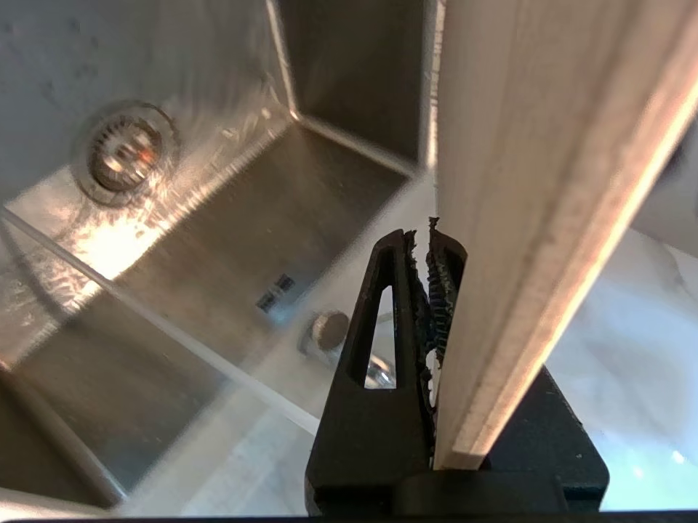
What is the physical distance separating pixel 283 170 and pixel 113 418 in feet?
1.14

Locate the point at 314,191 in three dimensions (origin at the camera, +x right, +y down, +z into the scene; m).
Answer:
(-0.044, -0.091, 0.609)

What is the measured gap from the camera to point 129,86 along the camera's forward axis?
0.47 meters

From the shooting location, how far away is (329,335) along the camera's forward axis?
521 millimetres

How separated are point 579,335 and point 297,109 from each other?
0.49 meters

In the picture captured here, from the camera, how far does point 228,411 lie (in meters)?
0.48

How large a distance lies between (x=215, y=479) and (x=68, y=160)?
0.36m

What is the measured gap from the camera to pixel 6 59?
1.248 feet

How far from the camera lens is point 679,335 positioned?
0.57 metres

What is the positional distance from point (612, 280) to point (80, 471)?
65.6 centimetres

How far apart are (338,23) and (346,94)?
9.1 cm

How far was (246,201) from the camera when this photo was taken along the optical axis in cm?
60.4

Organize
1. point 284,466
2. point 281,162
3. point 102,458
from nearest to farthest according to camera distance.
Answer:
point 102,458, point 284,466, point 281,162

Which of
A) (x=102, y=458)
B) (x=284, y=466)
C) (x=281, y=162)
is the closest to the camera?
(x=102, y=458)

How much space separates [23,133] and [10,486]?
28.0 cm

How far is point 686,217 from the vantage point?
600 mm

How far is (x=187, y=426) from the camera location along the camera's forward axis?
466mm

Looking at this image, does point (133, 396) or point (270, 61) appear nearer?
point (133, 396)

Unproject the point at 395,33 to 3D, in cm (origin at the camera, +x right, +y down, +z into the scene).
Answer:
(4.8, -23.9, 48.8)

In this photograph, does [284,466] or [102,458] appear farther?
[284,466]

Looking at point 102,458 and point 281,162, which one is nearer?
point 102,458

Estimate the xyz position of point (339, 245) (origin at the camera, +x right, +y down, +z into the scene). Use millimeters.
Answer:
(-12, -19, 566)

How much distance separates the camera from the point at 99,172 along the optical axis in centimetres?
48.8
